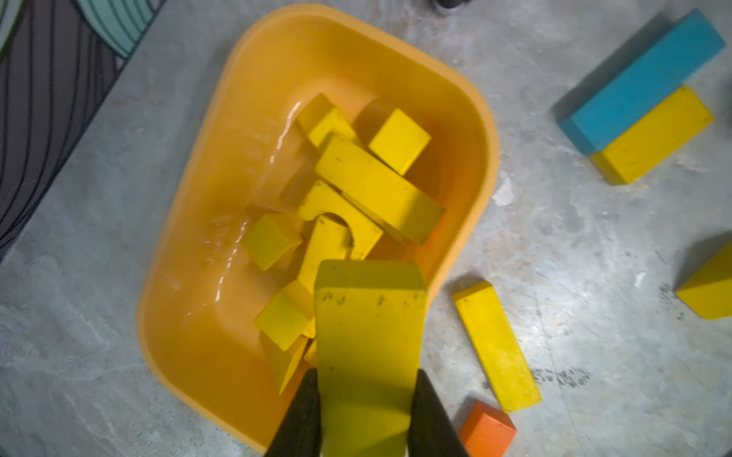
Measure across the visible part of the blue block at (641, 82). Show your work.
True size ≈ 2.9 cm
Edge pixels: (628, 66), (658, 103)
Size in pixels = √((658 − 628)² + (103 − 66)²) = 48 px
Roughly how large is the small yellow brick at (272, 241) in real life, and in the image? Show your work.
True size ≈ 3.2 cm
Edge pixels: (257, 219), (283, 256)
Size in pixels = √((283 − 257)² + (256 − 219)²) = 45 px
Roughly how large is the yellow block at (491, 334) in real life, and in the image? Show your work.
True size ≈ 9.4 cm
Edge pixels: (470, 287), (523, 407)
Size in pixels = √((523 − 470)² + (407 − 287)²) = 131 px
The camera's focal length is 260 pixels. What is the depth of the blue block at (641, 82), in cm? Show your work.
Distance from the camera = focal length × true size ÷ size in pixels = 260 × 2.9 ÷ 48 = 15.7 cm
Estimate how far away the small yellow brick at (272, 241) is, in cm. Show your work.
Distance from the camera = focal length × true size ÷ size in pixels = 260 × 3.2 ÷ 45 = 18.5 cm
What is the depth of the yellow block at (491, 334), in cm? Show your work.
Distance from the camera = focal length × true size ÷ size in pixels = 260 × 9.4 ÷ 131 = 18.7 cm
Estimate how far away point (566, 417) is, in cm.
20.4
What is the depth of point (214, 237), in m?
0.202
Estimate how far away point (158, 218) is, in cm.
23.9
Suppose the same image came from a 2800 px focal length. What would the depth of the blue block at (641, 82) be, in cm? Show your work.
Distance from the camera = focal length × true size ÷ size in pixels = 2800 × 2.9 ÷ 48 = 169.2 cm
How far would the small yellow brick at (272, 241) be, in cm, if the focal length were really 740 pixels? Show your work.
Distance from the camera = focal length × true size ÷ size in pixels = 740 × 3.2 ÷ 45 = 52.6 cm
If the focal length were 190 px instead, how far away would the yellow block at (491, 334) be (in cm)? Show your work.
Distance from the camera = focal length × true size ÷ size in pixels = 190 × 9.4 ÷ 131 = 13.6 cm
